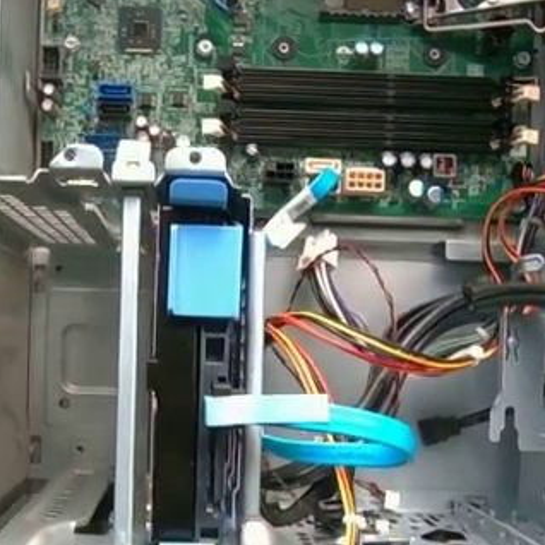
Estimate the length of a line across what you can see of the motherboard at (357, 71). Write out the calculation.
Physical span ≈ 24.5 cm
Opposite edges: (40, 68), (532, 74)
Span in pixels = √((532 - 40)² + (74 - 68)²) = 492 px
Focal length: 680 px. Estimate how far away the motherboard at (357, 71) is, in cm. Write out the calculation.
Distance from the camera = focal length × physical span / span in pixels = 680 × 24.5 / 492 = 33.9 cm
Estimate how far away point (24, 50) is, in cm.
31.5
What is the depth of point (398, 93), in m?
0.331
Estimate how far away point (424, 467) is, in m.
0.355
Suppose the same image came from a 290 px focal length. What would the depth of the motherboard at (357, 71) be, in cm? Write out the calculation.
Distance from the camera = focal length × physical span / span in pixels = 290 × 24.5 / 492 = 14.4 cm
